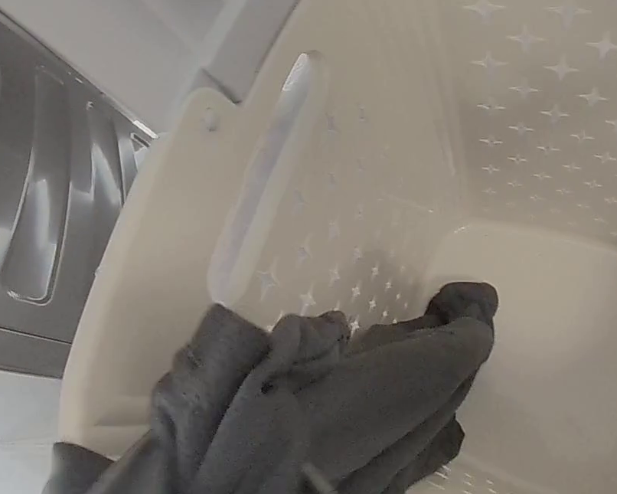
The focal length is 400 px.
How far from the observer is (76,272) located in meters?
0.32

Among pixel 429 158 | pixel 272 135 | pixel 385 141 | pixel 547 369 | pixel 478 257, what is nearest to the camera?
pixel 272 135

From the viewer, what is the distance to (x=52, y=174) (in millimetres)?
329

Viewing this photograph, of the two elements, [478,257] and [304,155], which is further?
[478,257]

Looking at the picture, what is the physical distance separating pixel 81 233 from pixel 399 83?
306 millimetres

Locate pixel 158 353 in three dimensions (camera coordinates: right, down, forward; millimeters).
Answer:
(-49, 37, 125)

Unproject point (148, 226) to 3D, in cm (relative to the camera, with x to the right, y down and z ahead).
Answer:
(-4.9, -0.6, 11.5)

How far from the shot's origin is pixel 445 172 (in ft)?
1.09

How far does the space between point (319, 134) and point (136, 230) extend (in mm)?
105

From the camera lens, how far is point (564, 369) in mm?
340

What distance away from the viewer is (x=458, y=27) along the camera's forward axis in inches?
7.66

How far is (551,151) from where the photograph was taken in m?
0.27

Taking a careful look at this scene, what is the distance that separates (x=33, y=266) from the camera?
270 mm

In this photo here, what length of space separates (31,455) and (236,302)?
2.223 feet

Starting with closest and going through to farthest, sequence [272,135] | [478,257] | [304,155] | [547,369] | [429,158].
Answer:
[272,135], [304,155], [429,158], [547,369], [478,257]

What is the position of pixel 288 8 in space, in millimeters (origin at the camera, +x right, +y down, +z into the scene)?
(-5, -94, 142)

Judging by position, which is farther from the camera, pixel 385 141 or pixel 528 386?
pixel 528 386

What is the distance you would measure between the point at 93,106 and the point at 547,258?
54.7 cm

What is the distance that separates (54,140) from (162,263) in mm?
333

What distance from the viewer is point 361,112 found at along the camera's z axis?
20.9 centimetres

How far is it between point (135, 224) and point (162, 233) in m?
0.01

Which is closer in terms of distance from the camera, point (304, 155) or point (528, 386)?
point (304, 155)

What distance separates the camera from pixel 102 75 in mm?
458
